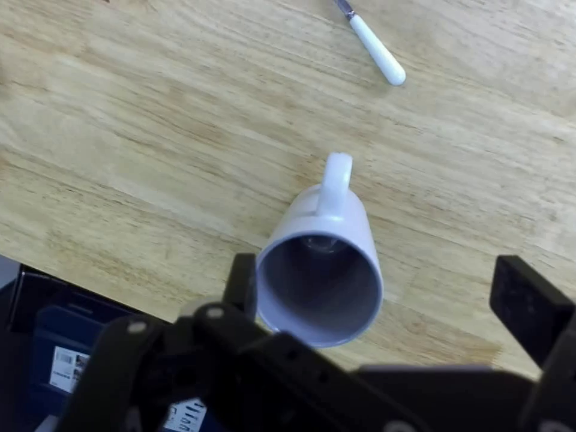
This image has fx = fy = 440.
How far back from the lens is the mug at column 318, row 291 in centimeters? 33.1 cm.
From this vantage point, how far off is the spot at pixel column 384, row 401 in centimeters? 7.5 cm.
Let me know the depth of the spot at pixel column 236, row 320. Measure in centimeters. 11.3 cm.
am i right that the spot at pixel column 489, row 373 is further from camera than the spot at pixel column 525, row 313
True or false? False.
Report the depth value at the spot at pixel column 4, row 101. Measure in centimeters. 39.9 cm.
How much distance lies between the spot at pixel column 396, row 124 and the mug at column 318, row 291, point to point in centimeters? 14.9 cm.
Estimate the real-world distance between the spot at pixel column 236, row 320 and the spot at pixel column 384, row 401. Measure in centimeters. 4.9 cm.
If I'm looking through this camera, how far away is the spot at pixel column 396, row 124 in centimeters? 35.6 cm.
